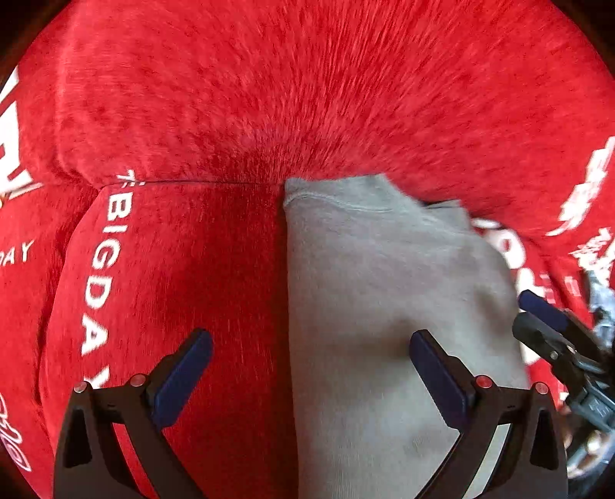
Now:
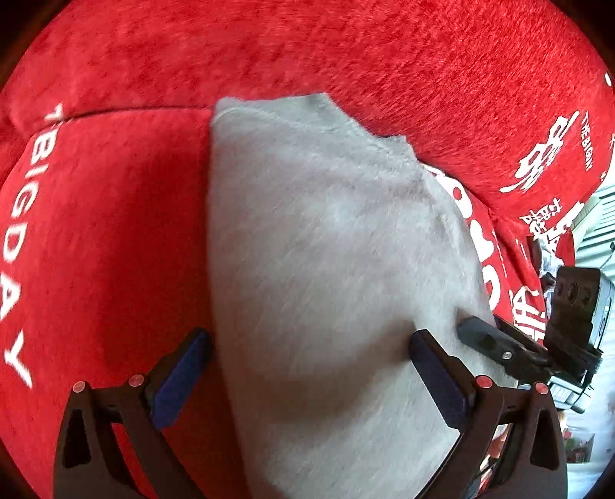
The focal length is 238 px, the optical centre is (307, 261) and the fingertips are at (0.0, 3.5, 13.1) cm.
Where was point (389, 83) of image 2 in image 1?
[438, 161]
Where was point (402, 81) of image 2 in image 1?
[449, 157]
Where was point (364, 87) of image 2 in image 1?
[416, 166]
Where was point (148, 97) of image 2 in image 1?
[221, 175]
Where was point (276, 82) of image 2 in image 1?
[337, 166]
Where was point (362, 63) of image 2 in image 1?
[413, 146]
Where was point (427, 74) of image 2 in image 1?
[471, 147]
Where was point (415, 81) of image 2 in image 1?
[461, 155]
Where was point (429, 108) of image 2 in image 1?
[476, 176]
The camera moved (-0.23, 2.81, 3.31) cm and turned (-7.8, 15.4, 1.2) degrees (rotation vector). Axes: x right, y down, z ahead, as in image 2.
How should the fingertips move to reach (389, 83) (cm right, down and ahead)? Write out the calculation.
In image 1: (438, 161)
Lens distortion: too large to triangulate
Estimated depth ~ 13.1 cm
Right of the camera ~ 6.0 cm
Down from the camera ~ -13.1 cm
Offset = (right, down, depth) - fingertips = (6.0, -13.1, 13.1) - (0.0, 3.5, 13.1) = (6.0, -16.6, 0.0) cm
Between the fingers? no
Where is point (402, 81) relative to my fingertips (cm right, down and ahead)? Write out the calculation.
In image 1: (449, 157)
Lens distortion: too large to triangulate
Estimated depth ~ 12.7 cm
Right of the camera ~ 7.0 cm
Down from the camera ~ -13.2 cm
Offset = (right, down, depth) - fingertips = (7.0, -13.2, 12.7) - (0.0, 3.5, 13.1) = (7.0, -16.7, -0.4) cm
Between the fingers? no
